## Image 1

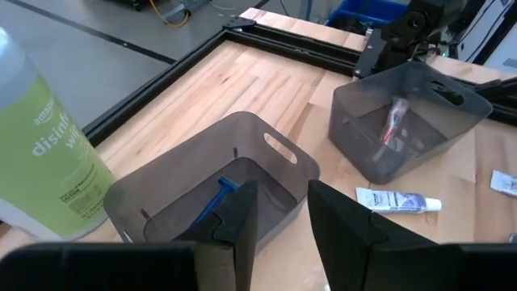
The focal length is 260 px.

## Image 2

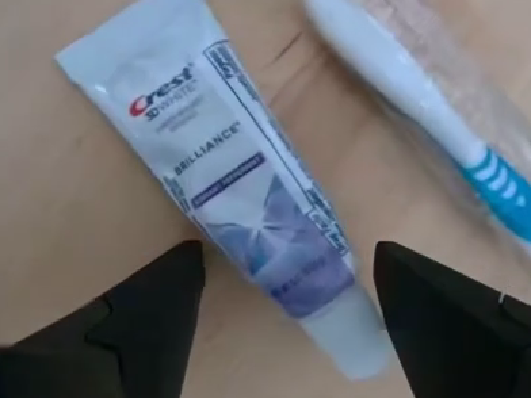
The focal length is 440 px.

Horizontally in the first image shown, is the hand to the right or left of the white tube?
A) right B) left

B

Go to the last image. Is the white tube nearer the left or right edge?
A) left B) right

A

